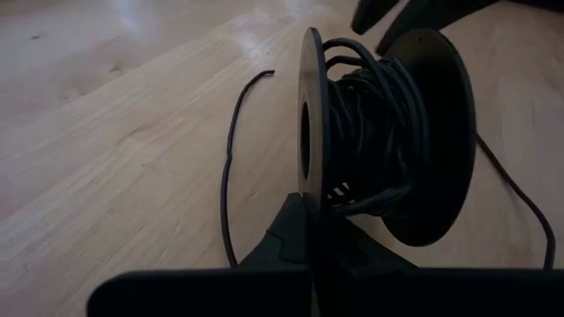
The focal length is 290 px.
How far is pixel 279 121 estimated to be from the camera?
6.31 inches

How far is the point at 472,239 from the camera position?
12.0 cm

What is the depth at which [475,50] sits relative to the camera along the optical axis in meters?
0.259

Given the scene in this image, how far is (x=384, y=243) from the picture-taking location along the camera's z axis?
0.115 m

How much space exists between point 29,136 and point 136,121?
0.153 ft

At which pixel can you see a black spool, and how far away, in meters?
[387,140], 0.088 meters

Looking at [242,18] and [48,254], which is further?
[242,18]

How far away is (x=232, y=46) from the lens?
215 mm

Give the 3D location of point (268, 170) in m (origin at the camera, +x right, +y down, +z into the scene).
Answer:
(-0.007, 0.004, 0.135)

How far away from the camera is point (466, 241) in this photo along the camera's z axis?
119mm

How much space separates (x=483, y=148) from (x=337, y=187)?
117mm

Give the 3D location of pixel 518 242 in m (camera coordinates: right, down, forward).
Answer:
(0.101, 0.035, 0.121)

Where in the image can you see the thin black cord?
(226, 179)

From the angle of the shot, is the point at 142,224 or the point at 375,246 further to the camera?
the point at 142,224

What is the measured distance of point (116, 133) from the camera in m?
0.141

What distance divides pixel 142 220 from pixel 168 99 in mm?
80

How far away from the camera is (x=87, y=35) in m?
0.204

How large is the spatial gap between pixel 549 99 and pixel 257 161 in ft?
0.741
